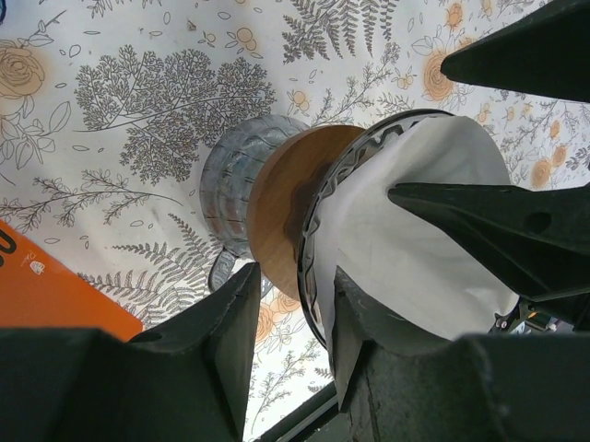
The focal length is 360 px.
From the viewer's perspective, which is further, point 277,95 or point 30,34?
point 277,95

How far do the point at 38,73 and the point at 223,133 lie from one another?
11.4 cm

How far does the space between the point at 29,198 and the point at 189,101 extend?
0.117 metres

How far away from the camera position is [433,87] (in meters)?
0.344

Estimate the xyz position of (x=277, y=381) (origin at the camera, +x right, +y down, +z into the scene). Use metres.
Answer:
(-0.018, 0.148, 0.338)

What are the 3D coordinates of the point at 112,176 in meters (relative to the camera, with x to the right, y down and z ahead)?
(-0.122, -0.032, 0.237)

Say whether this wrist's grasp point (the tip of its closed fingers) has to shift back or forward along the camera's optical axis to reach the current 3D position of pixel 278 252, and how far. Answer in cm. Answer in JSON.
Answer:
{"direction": "forward", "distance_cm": 3.7}

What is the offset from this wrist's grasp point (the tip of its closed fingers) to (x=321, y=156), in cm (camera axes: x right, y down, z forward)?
(1.5, -5.4, 3.3)

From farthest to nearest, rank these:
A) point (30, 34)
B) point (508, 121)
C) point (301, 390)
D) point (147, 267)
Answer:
point (508, 121) → point (301, 390) → point (147, 267) → point (30, 34)

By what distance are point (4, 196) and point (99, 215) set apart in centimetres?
5.1

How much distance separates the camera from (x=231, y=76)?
0.843 feet

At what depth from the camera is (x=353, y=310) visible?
9.3cm

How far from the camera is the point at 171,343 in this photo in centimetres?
6.6

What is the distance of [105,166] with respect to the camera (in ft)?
0.767

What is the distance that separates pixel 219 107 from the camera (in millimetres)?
258

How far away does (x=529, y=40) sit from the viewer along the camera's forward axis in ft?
0.514

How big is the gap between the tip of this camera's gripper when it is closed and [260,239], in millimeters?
36

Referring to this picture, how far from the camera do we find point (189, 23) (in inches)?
9.33

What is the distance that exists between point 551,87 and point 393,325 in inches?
6.43

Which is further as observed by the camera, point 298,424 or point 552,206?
point 298,424

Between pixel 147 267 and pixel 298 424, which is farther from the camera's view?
pixel 298 424

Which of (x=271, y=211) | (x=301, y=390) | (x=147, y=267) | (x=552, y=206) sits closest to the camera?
(x=552, y=206)

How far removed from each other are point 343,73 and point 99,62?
0.180 metres

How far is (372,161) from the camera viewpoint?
0.144m

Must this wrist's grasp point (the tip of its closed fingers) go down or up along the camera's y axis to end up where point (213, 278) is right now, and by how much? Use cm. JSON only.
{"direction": "down", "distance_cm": 2.4}

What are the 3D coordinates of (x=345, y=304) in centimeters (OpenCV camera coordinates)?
(1.4, 2.3, 10.3)
